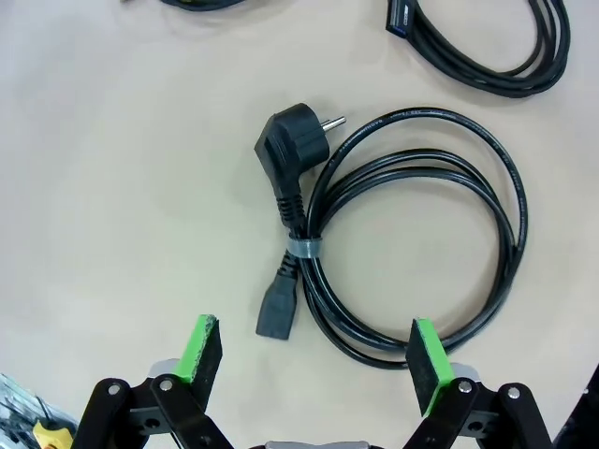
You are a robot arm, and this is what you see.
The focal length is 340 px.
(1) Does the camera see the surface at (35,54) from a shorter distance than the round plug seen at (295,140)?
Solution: no
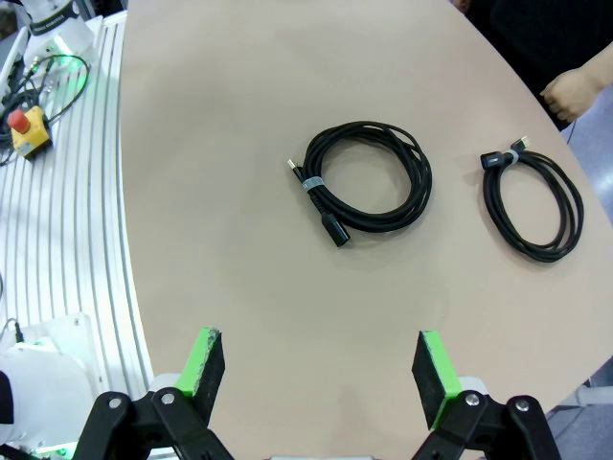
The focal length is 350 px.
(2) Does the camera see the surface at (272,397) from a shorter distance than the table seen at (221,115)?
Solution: yes
